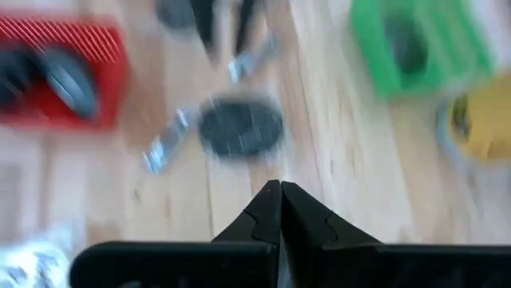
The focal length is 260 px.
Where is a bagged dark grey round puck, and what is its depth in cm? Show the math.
Location: (242, 123)
Endpoints: (199, 128), (283, 128)
Span in pixels = 283 - 199 = 84 px
True span: about 9.5 cm
Distance = focal length * true span / span in pixels = 260 * 9.5 / 84 = 29.4 cm
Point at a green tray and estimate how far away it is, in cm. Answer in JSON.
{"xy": [460, 63], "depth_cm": 29.9}
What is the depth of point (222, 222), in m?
0.272
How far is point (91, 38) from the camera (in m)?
0.275
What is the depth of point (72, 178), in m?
0.274
